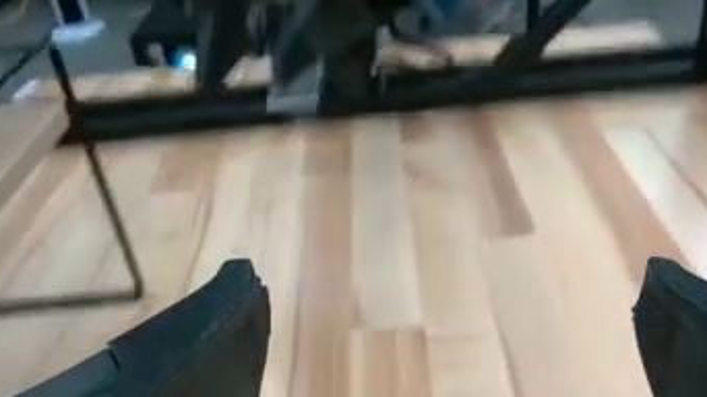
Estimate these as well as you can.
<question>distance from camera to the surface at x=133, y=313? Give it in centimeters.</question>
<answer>Approx. 45cm</answer>
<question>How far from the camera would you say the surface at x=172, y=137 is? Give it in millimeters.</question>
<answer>Approx. 664mm</answer>
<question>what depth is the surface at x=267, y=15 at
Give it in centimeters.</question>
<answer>Approx. 45cm</answer>
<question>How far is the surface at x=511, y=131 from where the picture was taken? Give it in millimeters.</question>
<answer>Approx. 601mm</answer>
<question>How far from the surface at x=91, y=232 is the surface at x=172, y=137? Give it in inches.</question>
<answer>Approx. 6in</answer>
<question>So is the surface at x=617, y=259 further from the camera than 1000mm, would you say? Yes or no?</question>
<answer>No</answer>
